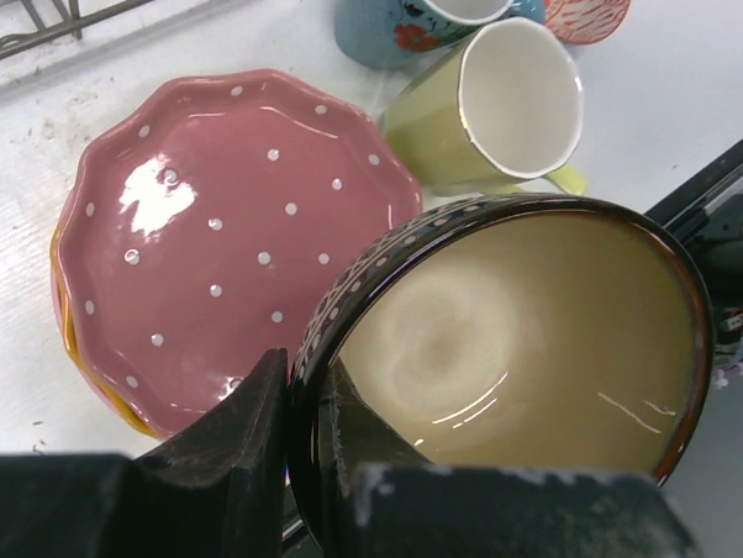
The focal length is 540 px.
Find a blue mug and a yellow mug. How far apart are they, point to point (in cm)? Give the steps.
Blue mug: pixel (388, 30), depth ≈ 29.8 cm
Yellow mug: pixel (515, 99), depth ≈ 30.2 cm
Offset in the image plane ≈ 8.2 cm
Depth offset = 30.2 − 29.8 = 0.4 cm
Distance = √(offset in the image plane² + depth offset²) = √(8.2² + 0.4²) = 8.2 cm
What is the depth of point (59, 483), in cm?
3.3
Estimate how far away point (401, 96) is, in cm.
32.5
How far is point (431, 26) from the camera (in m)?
0.278
